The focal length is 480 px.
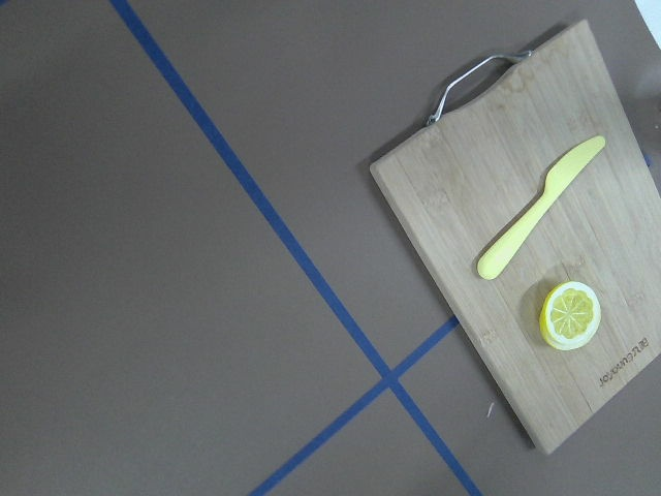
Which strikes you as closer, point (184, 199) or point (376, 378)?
point (184, 199)

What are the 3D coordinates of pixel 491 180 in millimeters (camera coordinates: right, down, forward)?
(139, -61, 417)

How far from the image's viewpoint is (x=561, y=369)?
1.514ft

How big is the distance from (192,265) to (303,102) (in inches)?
6.04

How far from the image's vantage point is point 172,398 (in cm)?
37.6

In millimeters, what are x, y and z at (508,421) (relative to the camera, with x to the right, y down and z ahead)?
(174, 166, 469)

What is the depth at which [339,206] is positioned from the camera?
0.40 metres

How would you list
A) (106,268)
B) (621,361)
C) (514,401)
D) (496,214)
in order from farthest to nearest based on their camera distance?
(621,361), (514,401), (496,214), (106,268)

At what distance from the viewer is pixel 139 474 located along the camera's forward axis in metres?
0.38

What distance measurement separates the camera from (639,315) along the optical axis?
482 mm

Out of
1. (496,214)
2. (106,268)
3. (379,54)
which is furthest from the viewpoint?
(496,214)

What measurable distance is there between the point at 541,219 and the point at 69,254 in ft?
1.28

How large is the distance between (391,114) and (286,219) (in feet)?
0.41

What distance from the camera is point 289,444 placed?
0.41 m

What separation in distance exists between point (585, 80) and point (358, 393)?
1.136ft

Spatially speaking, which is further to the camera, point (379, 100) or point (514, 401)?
point (514, 401)

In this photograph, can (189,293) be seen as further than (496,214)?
No

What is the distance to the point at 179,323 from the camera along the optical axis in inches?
14.63

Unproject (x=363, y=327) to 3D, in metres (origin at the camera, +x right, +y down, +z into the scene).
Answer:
(0.028, 0.066, 0.416)

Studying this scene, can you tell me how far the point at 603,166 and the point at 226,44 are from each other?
354 millimetres

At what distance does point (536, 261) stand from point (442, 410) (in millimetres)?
162

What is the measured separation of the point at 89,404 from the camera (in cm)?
35.9

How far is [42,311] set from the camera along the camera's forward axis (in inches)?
13.53
